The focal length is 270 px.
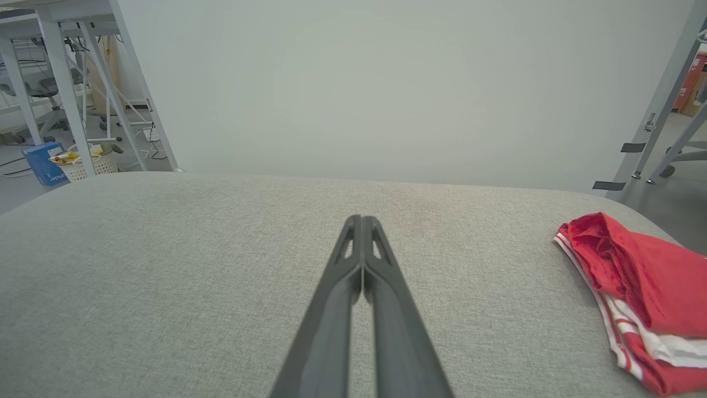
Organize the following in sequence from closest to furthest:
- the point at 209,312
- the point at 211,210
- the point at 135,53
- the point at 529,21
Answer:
the point at 209,312 → the point at 211,210 → the point at 529,21 → the point at 135,53

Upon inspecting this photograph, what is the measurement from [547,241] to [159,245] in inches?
18.59

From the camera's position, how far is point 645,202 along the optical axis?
1.153m

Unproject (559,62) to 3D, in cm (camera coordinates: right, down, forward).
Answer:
(39.8, -26.0, 50.5)

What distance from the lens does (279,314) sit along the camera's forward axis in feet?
0.803

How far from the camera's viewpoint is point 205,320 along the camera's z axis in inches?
9.55

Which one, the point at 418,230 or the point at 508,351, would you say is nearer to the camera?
the point at 508,351

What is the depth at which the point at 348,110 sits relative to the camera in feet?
2.118

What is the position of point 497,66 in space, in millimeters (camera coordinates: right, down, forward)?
(290, -263, 533)

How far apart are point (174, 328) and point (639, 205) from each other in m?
1.655

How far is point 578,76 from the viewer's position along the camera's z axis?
20.03 inches

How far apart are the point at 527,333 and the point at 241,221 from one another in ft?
1.117

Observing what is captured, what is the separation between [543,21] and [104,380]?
2.523 ft

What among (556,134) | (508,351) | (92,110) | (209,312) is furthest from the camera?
(92,110)

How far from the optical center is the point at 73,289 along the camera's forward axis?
0.278m

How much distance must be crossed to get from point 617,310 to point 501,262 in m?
0.100

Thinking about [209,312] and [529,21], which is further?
[529,21]

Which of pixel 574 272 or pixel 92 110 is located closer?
pixel 574 272

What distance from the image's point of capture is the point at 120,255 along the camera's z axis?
31.8 centimetres

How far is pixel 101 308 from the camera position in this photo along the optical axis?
10.12 inches

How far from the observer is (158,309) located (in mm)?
254

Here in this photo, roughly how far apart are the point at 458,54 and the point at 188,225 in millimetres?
567

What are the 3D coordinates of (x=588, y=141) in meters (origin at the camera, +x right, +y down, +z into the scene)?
(0.505, -0.122, 0.564)
